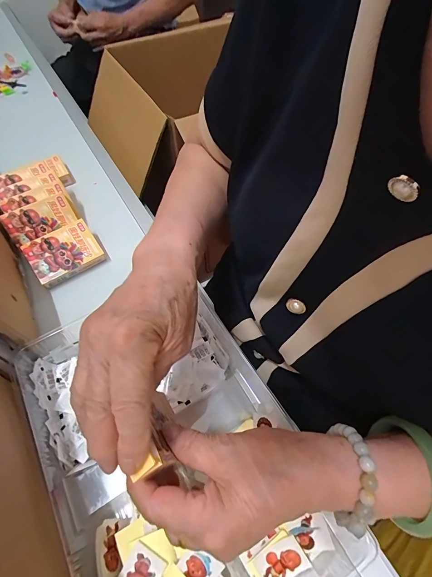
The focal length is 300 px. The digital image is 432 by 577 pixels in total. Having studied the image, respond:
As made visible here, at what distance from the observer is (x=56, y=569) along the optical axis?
0.264 meters

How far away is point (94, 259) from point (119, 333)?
0.936 feet

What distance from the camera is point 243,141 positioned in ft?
0.845

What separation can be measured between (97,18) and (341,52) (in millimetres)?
1053

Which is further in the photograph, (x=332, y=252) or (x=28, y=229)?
(x=28, y=229)

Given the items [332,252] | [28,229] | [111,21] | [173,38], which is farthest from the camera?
[111,21]

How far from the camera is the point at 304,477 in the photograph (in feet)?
0.597

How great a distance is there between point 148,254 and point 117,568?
0.845 feet

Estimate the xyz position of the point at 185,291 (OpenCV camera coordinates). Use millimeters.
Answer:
(-22, 2, 213)

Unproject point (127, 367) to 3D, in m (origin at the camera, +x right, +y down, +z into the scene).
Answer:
(-0.051, 0.046, 0.174)

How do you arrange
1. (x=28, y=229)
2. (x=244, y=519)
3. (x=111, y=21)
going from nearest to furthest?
(x=244, y=519), (x=28, y=229), (x=111, y=21)

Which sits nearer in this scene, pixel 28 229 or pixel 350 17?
pixel 350 17

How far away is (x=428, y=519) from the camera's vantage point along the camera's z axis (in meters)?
0.201

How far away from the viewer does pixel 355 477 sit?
0.622ft

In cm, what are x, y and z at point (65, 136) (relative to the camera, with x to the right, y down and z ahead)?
(-46.7, -47.2, 92.8)

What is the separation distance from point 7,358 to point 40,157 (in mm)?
825

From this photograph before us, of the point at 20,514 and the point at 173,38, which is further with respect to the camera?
the point at 173,38

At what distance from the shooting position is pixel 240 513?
17.5 cm

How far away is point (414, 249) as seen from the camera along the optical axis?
17.7 cm

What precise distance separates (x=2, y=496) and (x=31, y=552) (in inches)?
2.17

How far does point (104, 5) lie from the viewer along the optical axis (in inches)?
35.82

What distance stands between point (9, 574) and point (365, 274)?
0.372 m

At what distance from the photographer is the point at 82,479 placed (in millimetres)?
261
